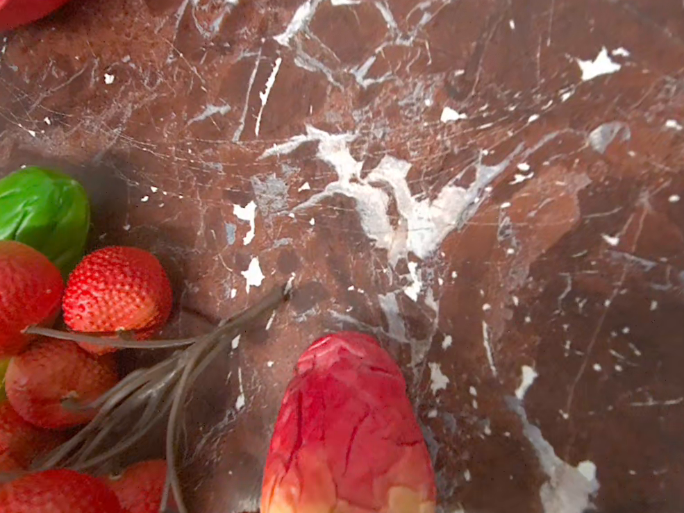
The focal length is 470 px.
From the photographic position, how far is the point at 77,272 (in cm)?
18.0

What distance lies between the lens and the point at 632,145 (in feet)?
0.470

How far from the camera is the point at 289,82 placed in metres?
0.199

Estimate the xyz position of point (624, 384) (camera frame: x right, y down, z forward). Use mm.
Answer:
(85, 36, 134)

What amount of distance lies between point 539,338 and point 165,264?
0.508ft

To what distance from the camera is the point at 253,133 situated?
0.202 meters

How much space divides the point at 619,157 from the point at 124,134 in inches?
8.32

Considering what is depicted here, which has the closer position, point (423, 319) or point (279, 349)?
point (423, 319)

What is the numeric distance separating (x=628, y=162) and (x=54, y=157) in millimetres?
258

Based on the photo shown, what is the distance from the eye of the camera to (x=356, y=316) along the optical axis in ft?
0.563

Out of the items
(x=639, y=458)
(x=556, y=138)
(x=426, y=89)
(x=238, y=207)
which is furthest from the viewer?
(x=238, y=207)

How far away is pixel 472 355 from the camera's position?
153mm

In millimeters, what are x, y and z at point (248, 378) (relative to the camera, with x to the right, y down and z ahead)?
(-36, 45, 185)

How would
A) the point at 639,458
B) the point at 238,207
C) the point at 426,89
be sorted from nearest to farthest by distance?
the point at 639,458
the point at 426,89
the point at 238,207

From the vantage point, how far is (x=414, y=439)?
0.424 ft

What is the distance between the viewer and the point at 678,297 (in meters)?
0.132

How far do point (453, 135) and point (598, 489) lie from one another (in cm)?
11.7

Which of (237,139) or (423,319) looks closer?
(423,319)

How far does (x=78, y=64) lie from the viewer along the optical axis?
9.91 inches

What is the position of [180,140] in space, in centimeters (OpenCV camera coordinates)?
(-7.1, -4.8, 21.7)

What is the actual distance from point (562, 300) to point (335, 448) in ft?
0.271

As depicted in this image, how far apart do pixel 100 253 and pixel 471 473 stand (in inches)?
6.01
